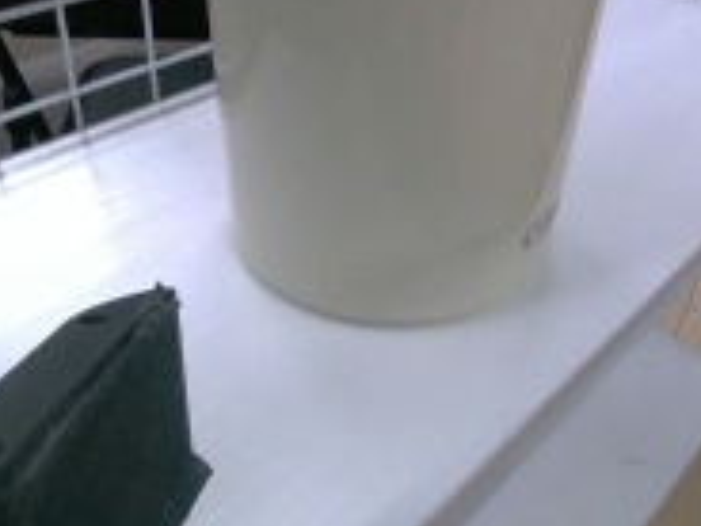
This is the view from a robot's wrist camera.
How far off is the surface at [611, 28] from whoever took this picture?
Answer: I'd say 0.314 meters.
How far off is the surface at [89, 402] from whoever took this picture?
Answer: I'd say 0.075 meters.
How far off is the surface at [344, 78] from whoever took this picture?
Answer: I'd say 0.144 meters.
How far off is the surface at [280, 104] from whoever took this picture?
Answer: I'd say 0.153 meters.
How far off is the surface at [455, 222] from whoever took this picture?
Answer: I'd say 0.159 meters.
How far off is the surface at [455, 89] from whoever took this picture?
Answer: I'd say 0.143 meters.
